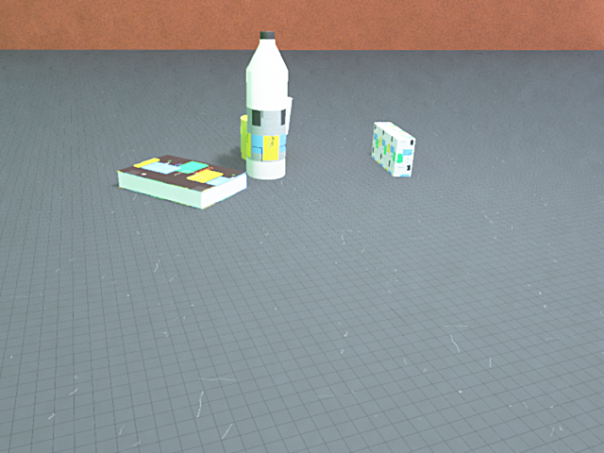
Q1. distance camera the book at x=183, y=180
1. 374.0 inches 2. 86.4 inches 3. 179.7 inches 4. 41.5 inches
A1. 4

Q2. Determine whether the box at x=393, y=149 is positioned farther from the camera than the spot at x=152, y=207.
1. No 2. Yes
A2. 2

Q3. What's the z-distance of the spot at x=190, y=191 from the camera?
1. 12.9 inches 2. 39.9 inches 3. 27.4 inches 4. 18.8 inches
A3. 2

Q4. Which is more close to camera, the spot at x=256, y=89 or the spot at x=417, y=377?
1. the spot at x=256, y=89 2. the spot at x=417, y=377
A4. 2

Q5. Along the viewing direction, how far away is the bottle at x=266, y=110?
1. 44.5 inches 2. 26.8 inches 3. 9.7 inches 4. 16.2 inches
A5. 1

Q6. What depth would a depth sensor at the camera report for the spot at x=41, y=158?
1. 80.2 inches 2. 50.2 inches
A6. 2

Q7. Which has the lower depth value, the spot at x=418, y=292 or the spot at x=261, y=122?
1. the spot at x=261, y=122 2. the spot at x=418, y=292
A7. 2

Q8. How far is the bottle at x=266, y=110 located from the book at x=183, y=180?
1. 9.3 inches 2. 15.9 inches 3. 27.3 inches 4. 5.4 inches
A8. 1

